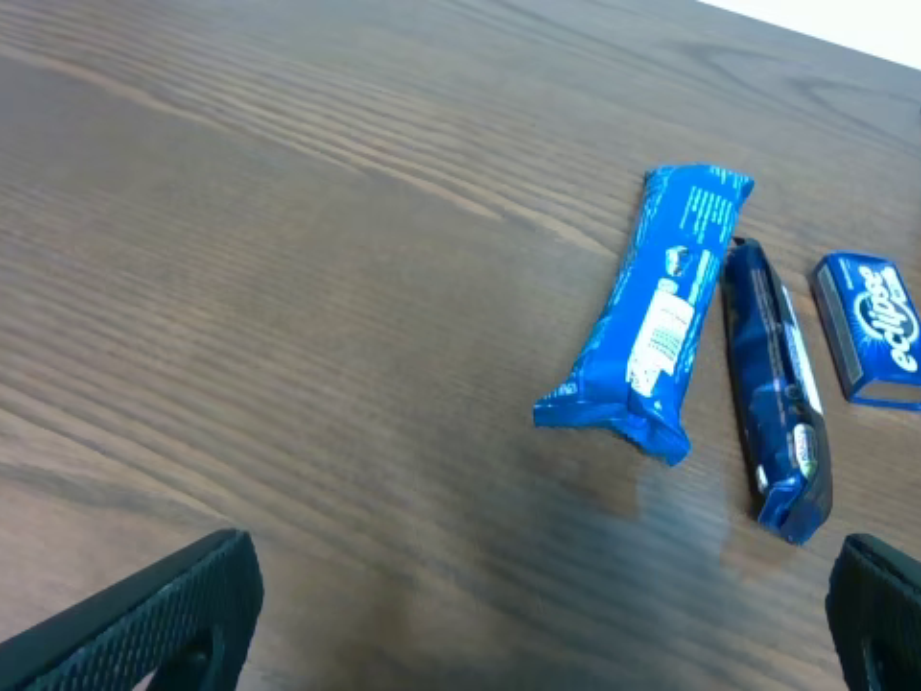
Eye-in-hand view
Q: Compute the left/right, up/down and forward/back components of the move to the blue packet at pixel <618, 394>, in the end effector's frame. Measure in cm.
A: 2.8 to the right, 3.9 down, 11.7 forward
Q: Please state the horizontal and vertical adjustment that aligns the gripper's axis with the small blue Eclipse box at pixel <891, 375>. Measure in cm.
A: 15.1 to the right, 5.6 down
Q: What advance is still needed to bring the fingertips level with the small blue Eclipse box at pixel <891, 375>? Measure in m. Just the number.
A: 0.162
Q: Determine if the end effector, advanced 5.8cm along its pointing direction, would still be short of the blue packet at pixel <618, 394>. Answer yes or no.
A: Yes
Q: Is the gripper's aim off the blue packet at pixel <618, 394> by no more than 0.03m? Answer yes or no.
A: No
